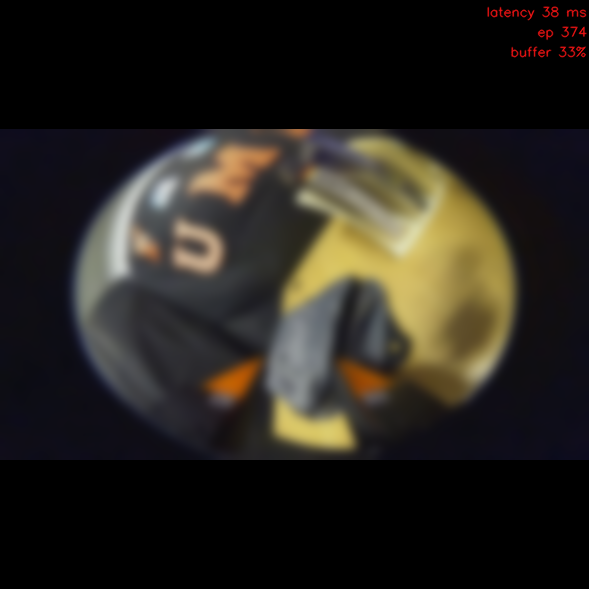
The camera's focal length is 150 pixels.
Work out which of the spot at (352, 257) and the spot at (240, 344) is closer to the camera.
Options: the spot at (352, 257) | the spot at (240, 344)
the spot at (352, 257)
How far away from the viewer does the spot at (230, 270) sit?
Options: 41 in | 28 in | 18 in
28 in
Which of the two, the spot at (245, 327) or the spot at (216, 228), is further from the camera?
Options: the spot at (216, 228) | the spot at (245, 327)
the spot at (245, 327)
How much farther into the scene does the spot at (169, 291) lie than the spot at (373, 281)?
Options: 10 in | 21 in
21 in
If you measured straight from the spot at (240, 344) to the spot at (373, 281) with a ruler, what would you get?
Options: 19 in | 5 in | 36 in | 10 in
36 in
